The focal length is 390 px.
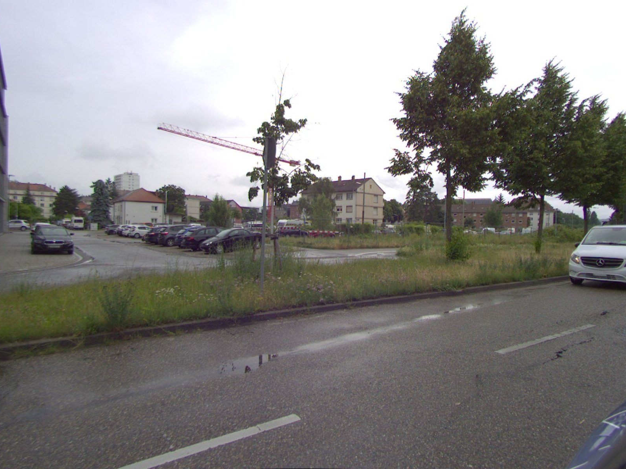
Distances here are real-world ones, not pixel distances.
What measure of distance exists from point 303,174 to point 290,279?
3.63 m

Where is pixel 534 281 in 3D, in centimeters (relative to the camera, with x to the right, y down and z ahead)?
(667, 136, 1192)

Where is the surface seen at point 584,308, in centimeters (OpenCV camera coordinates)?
(545, 144, 798)

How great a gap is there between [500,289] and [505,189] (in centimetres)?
1684

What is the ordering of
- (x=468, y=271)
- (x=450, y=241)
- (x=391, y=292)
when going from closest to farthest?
1. (x=391, y=292)
2. (x=468, y=271)
3. (x=450, y=241)

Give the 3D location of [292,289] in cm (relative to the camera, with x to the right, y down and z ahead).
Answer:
(-39, 102, 745)

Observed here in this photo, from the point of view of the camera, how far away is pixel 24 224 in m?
63.4

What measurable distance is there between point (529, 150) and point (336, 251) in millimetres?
12182

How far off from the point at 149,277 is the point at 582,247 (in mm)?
12473

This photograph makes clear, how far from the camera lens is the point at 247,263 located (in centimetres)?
936

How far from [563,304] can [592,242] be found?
5206mm

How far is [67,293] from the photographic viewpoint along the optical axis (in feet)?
22.9

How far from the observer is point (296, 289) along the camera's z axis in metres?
7.21

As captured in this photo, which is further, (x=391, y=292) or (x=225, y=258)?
(x=225, y=258)

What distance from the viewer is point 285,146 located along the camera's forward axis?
1100cm

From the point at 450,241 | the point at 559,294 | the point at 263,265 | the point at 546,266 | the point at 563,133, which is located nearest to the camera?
the point at 263,265

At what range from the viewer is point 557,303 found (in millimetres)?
8526

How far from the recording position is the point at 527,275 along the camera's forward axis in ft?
39.5

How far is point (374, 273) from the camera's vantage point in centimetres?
1028

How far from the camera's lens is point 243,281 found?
8.25 metres

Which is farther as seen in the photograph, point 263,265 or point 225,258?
point 225,258

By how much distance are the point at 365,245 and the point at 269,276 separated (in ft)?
61.3

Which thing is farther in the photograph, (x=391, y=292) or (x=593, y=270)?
(x=593, y=270)
